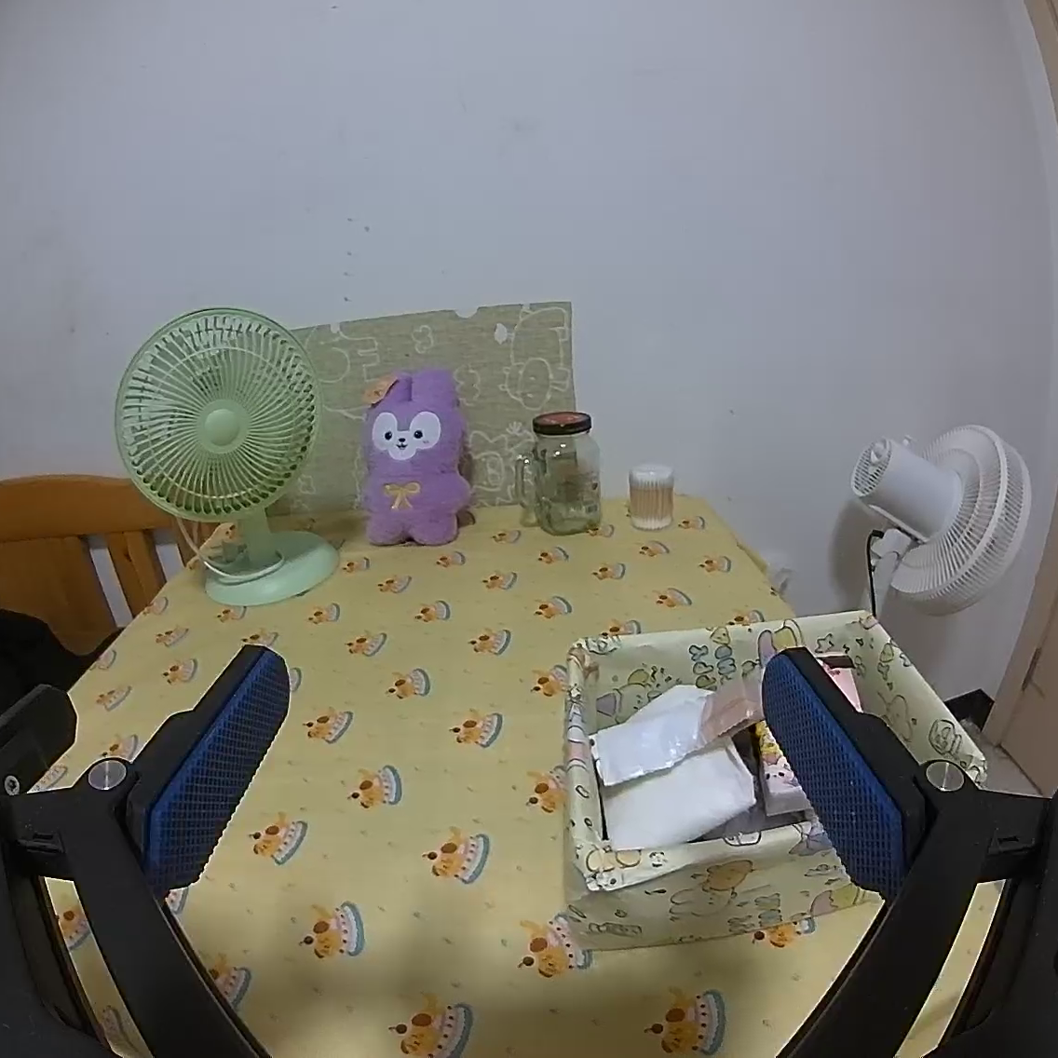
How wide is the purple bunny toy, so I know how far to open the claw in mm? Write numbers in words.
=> one hundred twenty-eight millimetres
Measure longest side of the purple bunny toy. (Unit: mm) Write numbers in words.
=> two hundred twenty-six millimetres
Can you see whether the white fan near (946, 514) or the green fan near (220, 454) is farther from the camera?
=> the white fan
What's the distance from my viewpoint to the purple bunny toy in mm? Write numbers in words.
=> six hundred ninety-three millimetres
